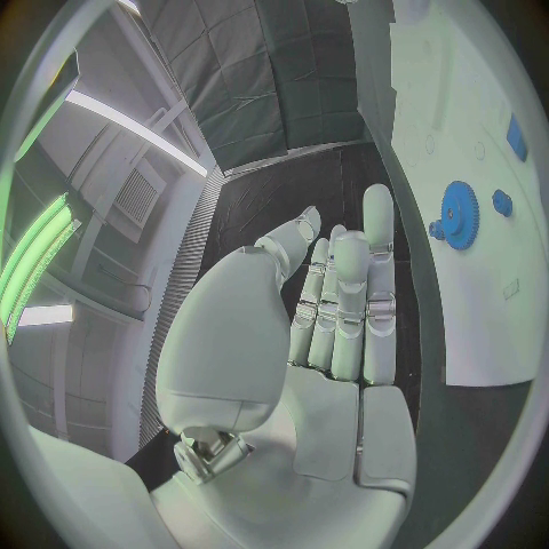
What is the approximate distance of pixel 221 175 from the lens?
1504mm

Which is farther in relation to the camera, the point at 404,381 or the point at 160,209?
the point at 160,209

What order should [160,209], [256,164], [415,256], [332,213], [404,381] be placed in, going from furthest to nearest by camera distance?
[160,209], [256,164], [332,213], [404,381], [415,256]

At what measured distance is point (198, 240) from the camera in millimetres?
1202

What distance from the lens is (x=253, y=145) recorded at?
1.098 metres

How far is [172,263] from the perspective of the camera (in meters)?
1.213

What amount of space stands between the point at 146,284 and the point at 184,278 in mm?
598

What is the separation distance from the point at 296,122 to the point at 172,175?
1.948 m

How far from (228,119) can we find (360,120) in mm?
969

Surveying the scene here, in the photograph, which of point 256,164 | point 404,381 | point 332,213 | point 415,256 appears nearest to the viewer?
point 415,256

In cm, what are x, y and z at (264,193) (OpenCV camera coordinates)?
(-9.3, -47.9, 107.6)

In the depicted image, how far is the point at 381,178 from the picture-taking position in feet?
2.417

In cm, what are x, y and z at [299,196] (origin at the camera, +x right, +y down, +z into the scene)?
(13.7, -40.4, 93.4)

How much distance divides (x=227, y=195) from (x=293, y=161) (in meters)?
0.625

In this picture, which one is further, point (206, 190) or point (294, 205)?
point (206, 190)

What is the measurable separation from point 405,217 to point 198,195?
1817 millimetres

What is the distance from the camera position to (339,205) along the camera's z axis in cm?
79.3

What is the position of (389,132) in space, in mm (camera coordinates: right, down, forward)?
(265, -272, 250)

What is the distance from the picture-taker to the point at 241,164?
126.3 centimetres

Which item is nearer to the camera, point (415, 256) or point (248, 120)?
point (415, 256)

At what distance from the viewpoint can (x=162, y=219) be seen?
158.6cm

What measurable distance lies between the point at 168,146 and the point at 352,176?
5.421ft

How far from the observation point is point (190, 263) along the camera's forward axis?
112.7 cm
